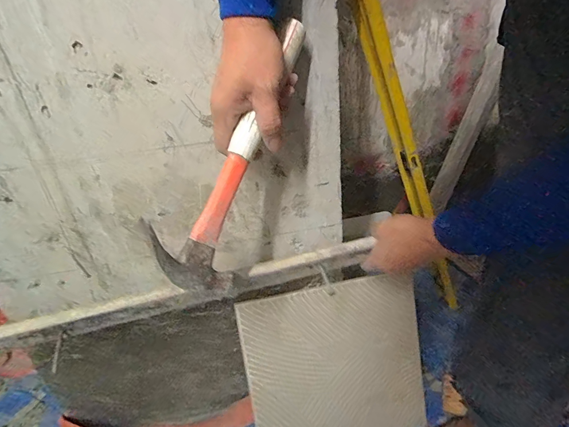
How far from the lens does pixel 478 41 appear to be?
881 mm

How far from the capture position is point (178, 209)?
1.419 ft

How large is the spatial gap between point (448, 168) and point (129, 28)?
88.3cm

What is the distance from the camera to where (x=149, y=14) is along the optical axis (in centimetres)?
33.9

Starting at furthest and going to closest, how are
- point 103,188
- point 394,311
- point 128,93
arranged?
point 394,311
point 103,188
point 128,93

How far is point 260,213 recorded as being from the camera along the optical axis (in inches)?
18.04

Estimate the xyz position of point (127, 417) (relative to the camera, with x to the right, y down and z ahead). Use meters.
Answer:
(-0.279, 0.362, 0.572)

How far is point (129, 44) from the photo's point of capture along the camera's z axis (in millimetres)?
346

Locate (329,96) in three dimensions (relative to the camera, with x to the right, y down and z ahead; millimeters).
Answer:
(57, -148, 409)

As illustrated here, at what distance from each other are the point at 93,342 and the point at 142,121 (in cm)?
35.4

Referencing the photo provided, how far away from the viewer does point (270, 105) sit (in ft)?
1.011

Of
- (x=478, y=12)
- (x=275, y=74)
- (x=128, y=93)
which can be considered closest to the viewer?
(x=275, y=74)

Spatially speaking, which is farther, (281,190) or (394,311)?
(394,311)

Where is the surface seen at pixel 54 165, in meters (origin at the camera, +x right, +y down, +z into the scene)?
(-0.272, -0.057, 0.383)

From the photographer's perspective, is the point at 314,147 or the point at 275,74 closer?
the point at 275,74

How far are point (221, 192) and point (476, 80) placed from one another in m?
0.919

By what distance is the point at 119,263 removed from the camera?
45.1 cm

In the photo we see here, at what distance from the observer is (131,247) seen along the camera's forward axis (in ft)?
1.456

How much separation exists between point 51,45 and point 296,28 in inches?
10.02

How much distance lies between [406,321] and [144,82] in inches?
20.67

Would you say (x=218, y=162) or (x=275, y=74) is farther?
(x=218, y=162)

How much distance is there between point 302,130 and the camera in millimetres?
421

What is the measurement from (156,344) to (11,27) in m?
0.451
